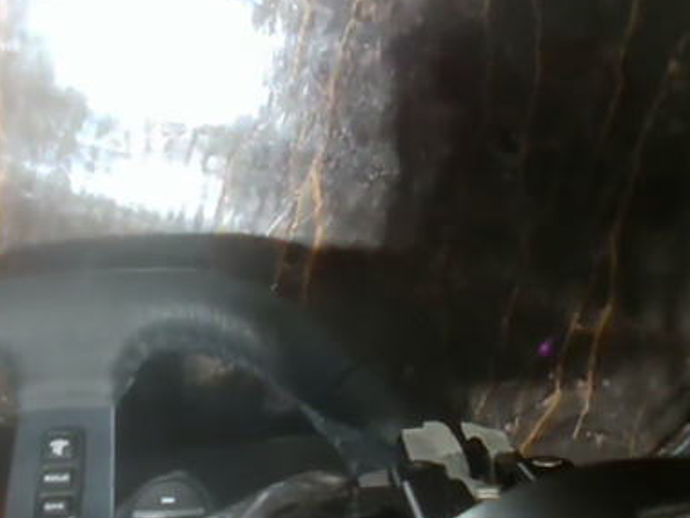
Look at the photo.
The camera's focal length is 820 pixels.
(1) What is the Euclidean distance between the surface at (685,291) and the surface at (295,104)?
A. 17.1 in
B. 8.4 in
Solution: B
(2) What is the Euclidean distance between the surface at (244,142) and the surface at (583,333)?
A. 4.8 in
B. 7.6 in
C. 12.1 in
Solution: B
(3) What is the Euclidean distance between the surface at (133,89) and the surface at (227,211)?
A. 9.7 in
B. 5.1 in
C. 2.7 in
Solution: C
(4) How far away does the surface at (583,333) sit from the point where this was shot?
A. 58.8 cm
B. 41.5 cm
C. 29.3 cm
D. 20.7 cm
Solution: B
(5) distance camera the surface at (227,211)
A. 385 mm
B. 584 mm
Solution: A
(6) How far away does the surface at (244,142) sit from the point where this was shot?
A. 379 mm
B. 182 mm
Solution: A
